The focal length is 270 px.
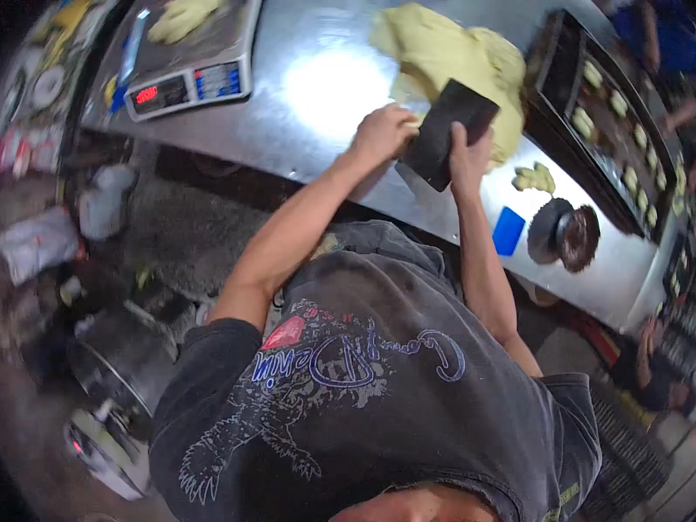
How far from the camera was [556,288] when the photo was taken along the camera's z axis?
0.682 m

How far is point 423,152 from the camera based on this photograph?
0.454 m

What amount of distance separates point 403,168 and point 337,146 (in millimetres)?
152

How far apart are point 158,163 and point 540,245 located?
1.844 meters

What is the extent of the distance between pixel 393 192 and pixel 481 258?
26.7 cm

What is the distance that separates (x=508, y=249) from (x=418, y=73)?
50.1cm

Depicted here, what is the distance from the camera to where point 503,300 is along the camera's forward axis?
0.353m

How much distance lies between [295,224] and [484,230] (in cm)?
28.3

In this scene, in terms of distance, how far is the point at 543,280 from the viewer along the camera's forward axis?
2.189ft

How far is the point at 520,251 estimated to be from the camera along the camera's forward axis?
0.635 metres

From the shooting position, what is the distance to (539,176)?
54.2 centimetres

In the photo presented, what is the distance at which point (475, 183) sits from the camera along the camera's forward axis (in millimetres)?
374

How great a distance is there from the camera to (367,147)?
368mm

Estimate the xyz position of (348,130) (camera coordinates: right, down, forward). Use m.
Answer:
(-0.002, -0.279, 0.522)

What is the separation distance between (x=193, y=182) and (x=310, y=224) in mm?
1285

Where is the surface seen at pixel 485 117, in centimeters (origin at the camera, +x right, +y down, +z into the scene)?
(23.3, -25.4, 37.1)

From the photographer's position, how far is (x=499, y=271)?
37.5cm

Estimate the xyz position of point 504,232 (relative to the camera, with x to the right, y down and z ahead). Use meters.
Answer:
(0.407, -0.076, 0.609)
